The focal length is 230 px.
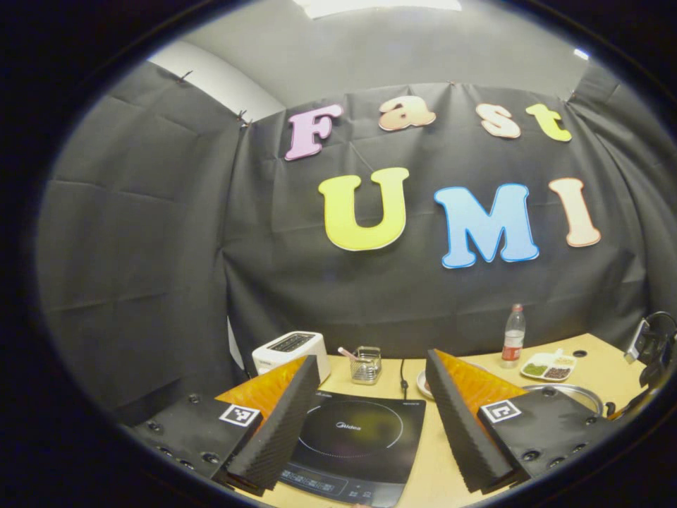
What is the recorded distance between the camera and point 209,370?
28.82 inches

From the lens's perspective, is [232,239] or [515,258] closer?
[515,258]

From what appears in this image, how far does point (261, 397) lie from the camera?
0.284 ft

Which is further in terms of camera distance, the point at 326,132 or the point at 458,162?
the point at 326,132

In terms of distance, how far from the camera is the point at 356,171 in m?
0.86

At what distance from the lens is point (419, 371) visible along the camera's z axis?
59.8cm

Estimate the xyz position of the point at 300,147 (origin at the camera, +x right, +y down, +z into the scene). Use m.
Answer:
(-0.202, -0.587, 0.983)

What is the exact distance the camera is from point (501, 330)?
0.60 m

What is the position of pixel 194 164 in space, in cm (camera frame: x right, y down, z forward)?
(-74.0, -50.2, 87.7)

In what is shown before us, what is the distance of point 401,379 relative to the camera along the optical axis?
0.57m

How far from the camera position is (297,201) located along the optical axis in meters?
0.93

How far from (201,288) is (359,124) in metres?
1.09

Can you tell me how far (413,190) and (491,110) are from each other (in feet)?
2.22

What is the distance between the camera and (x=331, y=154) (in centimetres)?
91.0

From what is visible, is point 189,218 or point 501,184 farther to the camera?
point 189,218

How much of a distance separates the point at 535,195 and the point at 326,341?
3.490 ft

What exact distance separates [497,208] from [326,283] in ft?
2.36
